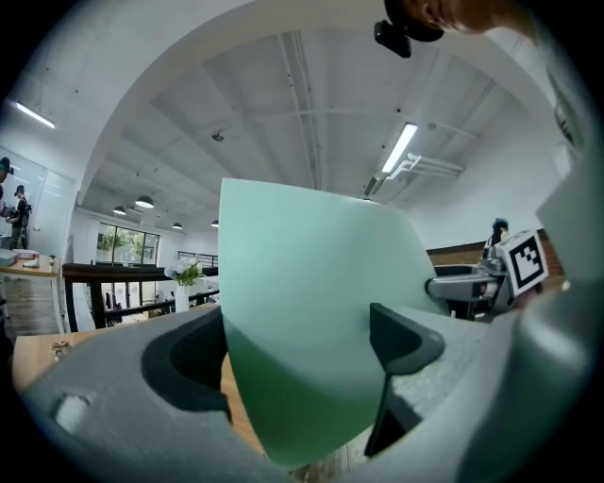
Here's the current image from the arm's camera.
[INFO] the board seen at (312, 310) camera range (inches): 3.5
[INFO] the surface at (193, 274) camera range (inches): 25.5
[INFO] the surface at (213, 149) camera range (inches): 115.8
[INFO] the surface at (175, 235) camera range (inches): 254.2
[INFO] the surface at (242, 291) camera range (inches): 3.1
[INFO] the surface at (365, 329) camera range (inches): 3.6
